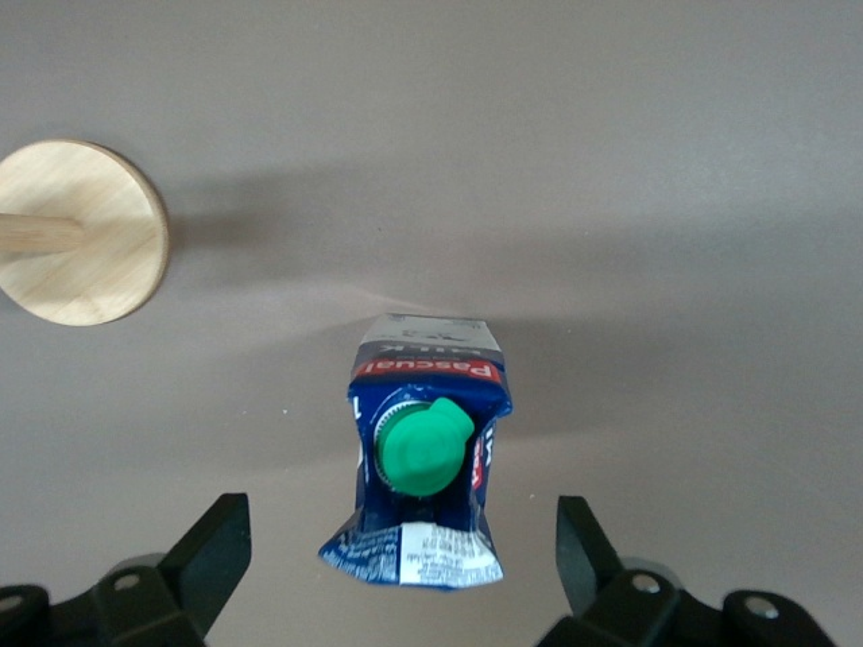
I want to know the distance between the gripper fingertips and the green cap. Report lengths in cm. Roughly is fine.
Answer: 3 cm
